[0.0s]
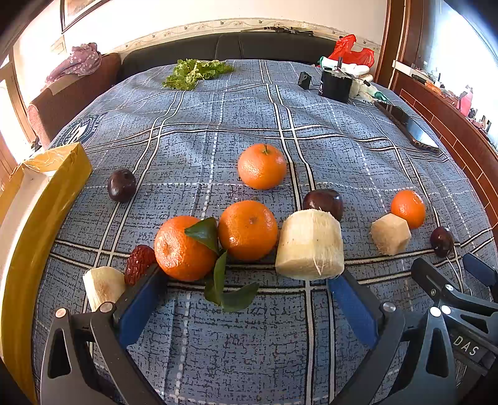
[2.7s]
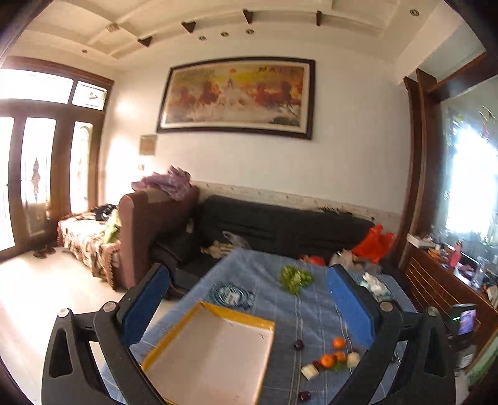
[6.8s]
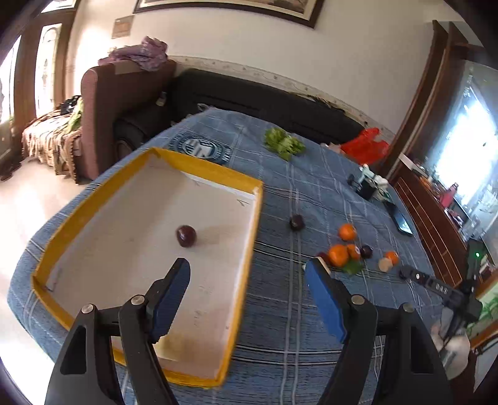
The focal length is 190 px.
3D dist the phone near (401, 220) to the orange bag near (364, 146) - 0.834 metres
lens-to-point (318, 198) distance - 0.423 metres
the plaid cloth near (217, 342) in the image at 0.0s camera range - 0.085 metres
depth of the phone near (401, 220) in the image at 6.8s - 0.470 metres
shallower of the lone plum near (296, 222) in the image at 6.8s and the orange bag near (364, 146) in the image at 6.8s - the lone plum
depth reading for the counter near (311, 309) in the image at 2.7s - 0.563 metres
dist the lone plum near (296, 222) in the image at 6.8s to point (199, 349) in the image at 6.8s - 0.244 metres
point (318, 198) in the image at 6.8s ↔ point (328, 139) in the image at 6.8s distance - 1.282 metres
